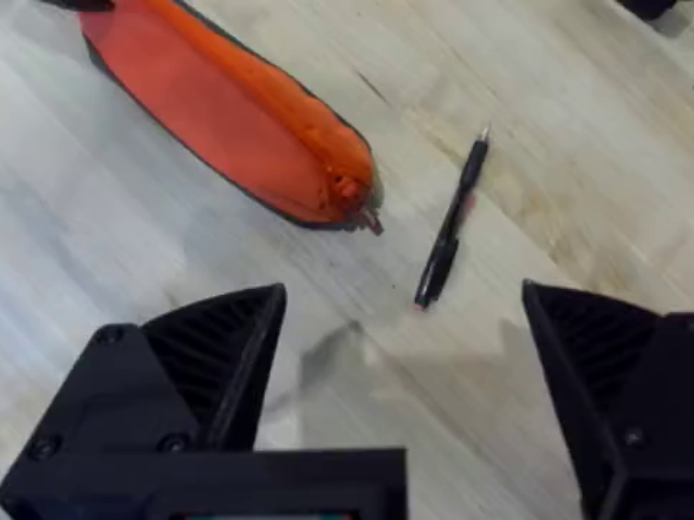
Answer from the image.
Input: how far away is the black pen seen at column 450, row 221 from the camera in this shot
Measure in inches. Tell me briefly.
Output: 14.5 inches, roughly.
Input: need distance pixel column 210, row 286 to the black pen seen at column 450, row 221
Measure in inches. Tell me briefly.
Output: Roughly 6.8 inches in a straight line.
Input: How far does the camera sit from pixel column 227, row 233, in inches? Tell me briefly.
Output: Somewhere near 15.2 inches.
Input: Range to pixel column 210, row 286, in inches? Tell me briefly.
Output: I'd say 15.0 inches.
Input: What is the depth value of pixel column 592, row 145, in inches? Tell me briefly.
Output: 14.9 inches from the camera.
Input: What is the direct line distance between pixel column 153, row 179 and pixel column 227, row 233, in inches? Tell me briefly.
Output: Looks like 2.6 inches.
